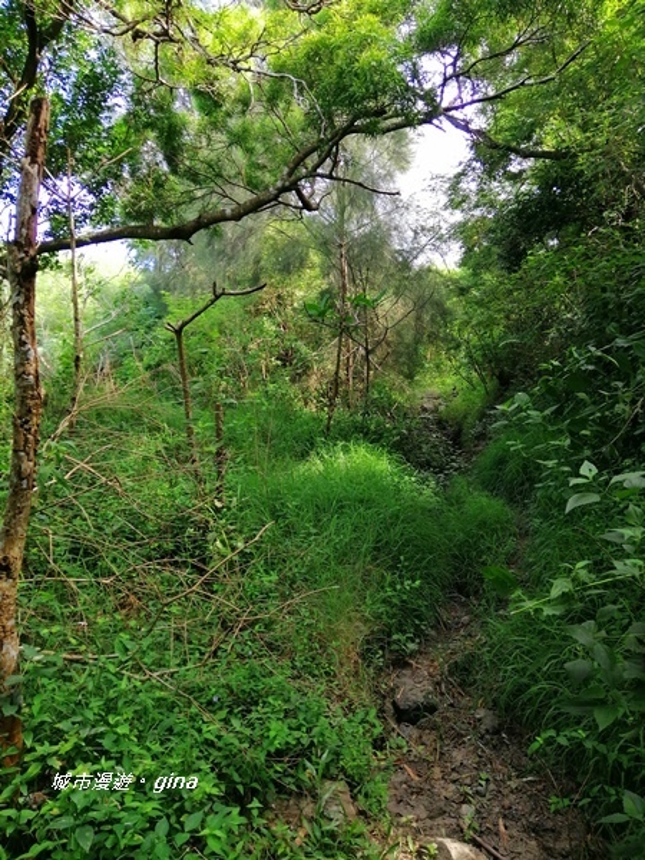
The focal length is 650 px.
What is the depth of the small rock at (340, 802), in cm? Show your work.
Opposite edges: (338, 781), (338, 823)
True size ≈ 14.8 cm
Size in the image = 823 − 781 = 42 px
Distance from the camera = focal length × true size ÷ size in the image = 650 × 14.8 ÷ 42 = 229.0 cm
